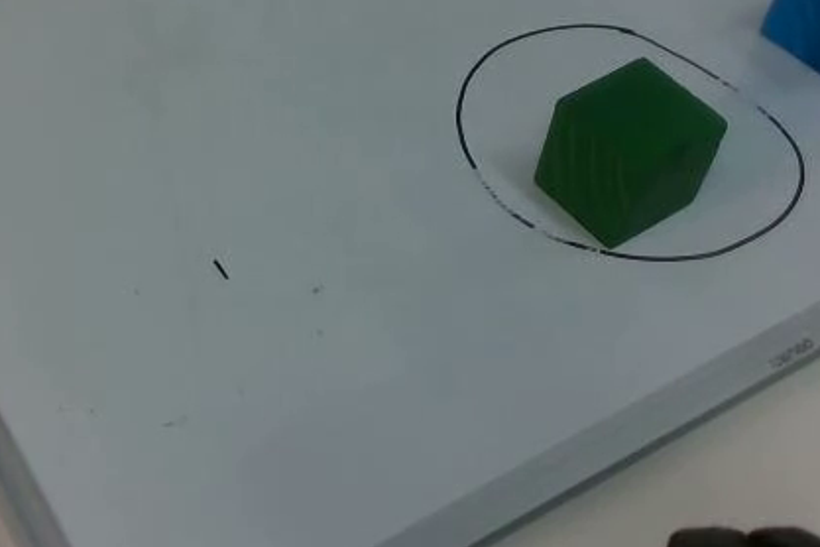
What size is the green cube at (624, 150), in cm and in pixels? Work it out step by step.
Physical size ≈ 6.8 cm
Edge pixels: (569, 212), (682, 87)
Size in pixels = √((682 − 569)² + (212 − 87)²) = 169 px
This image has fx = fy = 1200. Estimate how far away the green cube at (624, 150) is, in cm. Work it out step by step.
Depth = focal length × physical size / size in pixels = 1200 × 6.8 / 169 = 48.3 cm
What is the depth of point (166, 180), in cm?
53.7
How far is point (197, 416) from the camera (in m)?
0.46
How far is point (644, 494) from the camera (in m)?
0.44
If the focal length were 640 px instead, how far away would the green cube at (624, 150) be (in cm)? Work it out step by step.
Depth = focal length × physical size / size in pixels = 640 × 6.8 / 169 = 25.8 cm
